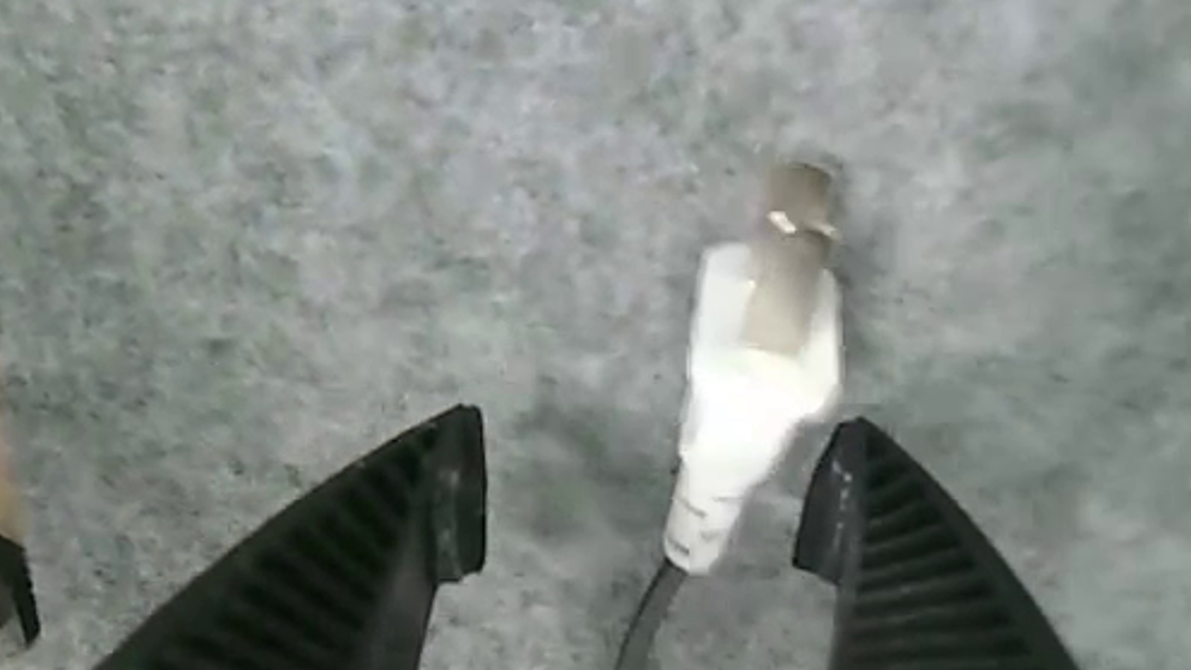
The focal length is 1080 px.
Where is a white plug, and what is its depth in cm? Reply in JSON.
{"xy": [767, 291], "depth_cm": 11.9}
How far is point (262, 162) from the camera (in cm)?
12.6
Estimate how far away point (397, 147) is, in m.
0.12
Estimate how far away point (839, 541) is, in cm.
11.3
